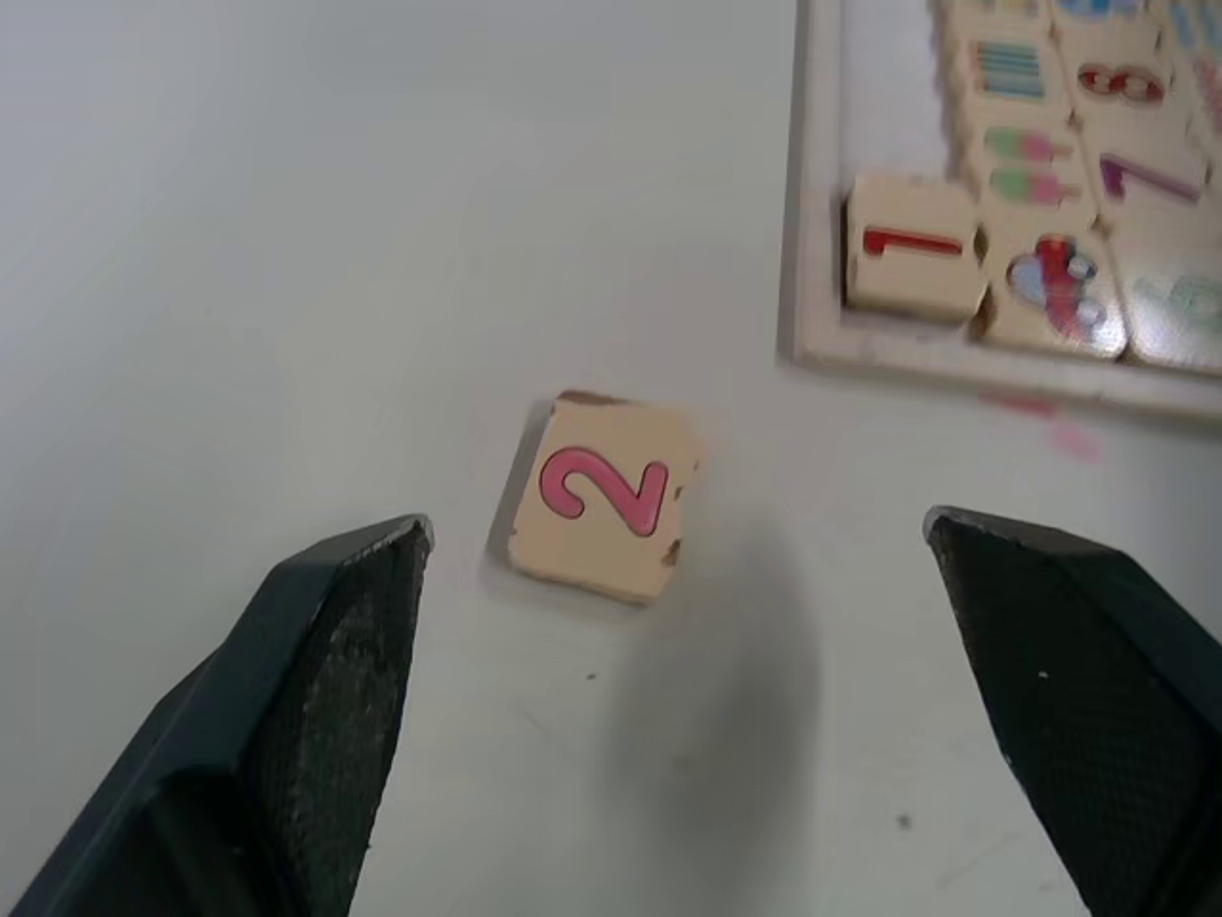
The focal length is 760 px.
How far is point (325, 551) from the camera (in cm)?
8.3
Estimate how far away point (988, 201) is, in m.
0.169
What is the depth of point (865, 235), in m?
0.160
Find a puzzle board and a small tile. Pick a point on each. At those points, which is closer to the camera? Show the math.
Puzzle board: at (1127, 325), depth ≈ 15.2 cm
Small tile: at (600, 511), depth ≈ 12.7 cm
Compare the depths: 12.7 < 15.2
Closer: small tile
